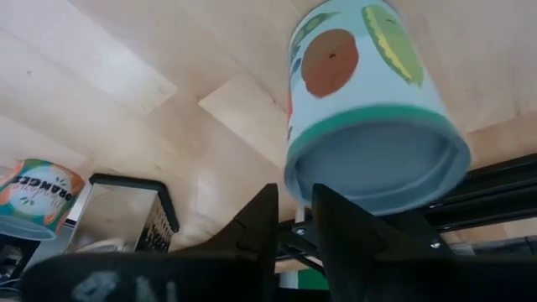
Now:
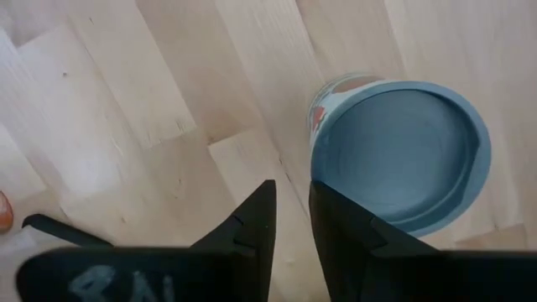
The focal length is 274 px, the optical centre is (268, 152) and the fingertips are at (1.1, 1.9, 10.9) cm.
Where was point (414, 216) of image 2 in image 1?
[406, 184]
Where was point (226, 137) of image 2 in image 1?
[212, 92]
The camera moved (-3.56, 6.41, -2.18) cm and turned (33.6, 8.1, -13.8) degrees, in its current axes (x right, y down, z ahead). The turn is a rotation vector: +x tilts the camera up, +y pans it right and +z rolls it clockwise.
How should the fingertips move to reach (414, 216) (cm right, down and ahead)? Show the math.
In image 1: (406, 184)
Lens distortion: small
Corrected for the turn = (406, 184) rotated by (-33.6, -8.1, 13.8) degrees = (359, 414)
Disparity in y = 414 − 216 = 198 px
Pixels from centre = 414 − 152 = 262 px
Depth = (focal length × move down − pixels from centre × move ahead) / disparity = (274 × 6.41 − 262 × (-2.18)) / 198 = (1756.34 − (-571.16)) / 198 = 2327.5 / 198 = 11.8 cm
Right of the camera = (x − centre x) × depth / focal length = (414 − 268) × 11.8 / 274 = 6.3 cm
Down from the camera = (y − centre y) × depth / focal length = (216 − 152) × 11.8 / 274 = 2.8 cm
Offset = (right, down, depth) − fingertips = (6.3, 2.8, 11.8) − (1.1, 1.9, 10.9) = (5.2, 0.9, 0.9) cm
If I closed now, would that point be between the fingertips? no
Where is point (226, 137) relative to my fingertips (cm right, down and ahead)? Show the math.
In image 1: (212, 92)
Lens distortion: small
Corrected for the turn = (212, 92) rotated by (-33.6, -8.1, 13.8) degrees = (164, 240)
Disparity in y = 240 − 137 = 103 px
Pixels from centre = 240 − 152 = 88 px
Depth = (focal length × move down − pixels from centre × move ahead) / disparity = (274 × 6.41 − 88 × (-2.18)) / 103 = (1756.34 − (-191.84)) / 103 = 1948.18 / 103 = 18.9 cm
Right of the camera = (x − centre x) × depth / focal length = (226 − 268) × 18.9 / 274 = -2.9 cm
Down from the camera = (y − centre y) × depth / focal length = (137 − 152) × 18.9 / 274 = -1.0 cm
Offset = (right, down, depth) − fingertips = (-2.9, -1.0, 18.9) − (1.1, 1.9, 10.9) = (-4.0, -2.9, 8.0) cm
If I closed now, would that point be between the fingertips? no
